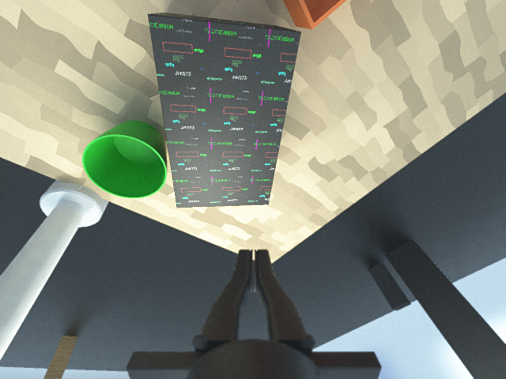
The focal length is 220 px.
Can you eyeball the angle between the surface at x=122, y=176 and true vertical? 10 degrees.
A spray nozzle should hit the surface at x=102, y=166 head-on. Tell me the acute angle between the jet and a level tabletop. 9 degrees.
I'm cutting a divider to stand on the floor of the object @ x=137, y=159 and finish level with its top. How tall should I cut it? 2.9 inches.
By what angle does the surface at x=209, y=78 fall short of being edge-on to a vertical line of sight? 90 degrees.
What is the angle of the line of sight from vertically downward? 40 degrees.
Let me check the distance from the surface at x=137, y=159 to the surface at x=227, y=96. 8.4 inches.
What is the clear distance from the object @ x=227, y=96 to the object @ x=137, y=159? 0.4 inches.
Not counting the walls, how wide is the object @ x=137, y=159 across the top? 3.8 inches.
